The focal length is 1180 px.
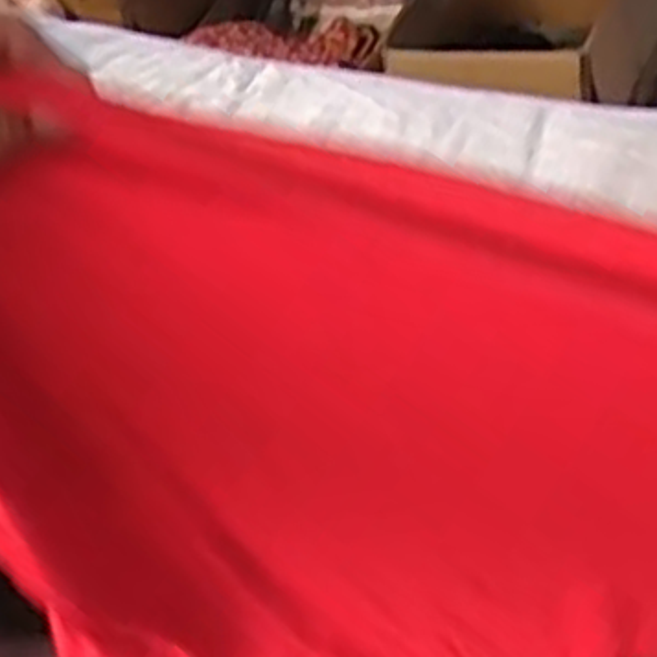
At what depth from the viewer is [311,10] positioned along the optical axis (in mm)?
1724

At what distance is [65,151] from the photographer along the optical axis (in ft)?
1.110

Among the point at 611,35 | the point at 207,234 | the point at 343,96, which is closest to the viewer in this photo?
the point at 207,234

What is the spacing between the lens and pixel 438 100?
1.147 metres

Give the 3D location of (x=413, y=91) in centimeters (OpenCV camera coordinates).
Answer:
(8.5, -24.0, 117.5)

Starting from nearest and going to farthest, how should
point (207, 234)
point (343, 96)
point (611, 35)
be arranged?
point (207, 234), point (343, 96), point (611, 35)

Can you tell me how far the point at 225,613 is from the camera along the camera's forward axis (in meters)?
0.482

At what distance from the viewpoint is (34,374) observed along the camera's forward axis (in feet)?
1.163

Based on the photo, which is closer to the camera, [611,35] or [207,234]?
[207,234]

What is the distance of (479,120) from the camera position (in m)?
1.103

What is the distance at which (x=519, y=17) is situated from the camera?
172.8cm

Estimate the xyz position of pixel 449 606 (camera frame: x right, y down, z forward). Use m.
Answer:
(0.046, 0.104, 0.465)

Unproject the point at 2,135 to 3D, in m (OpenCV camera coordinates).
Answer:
(-0.093, -0.055, 0.333)

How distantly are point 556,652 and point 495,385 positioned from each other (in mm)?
189

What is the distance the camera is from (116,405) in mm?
357

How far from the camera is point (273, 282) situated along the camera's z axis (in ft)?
1.089

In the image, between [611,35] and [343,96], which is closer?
[343,96]

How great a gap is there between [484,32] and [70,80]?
1489 millimetres

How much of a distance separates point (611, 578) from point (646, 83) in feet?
4.271

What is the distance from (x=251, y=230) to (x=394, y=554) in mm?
157

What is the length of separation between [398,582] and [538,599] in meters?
0.051
